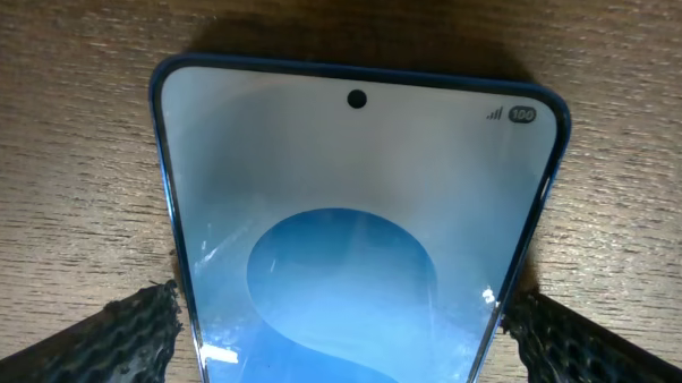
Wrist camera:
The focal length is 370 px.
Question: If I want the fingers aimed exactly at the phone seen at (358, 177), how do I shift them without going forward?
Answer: Right by 0.002 m; up by 0.041 m.

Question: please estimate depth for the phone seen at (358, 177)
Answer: 0.072 m.

